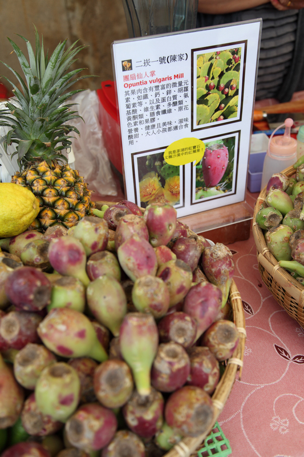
- object width the red prickly pear fruit located at (x=139, y=347) (millimetres): 31
- the green prickly pear fruit located at (x=58, y=391) width (real) (millimetres): 36
- max dimension of the red prickly pear fruit located at (x=139, y=347) (millimetres): 69
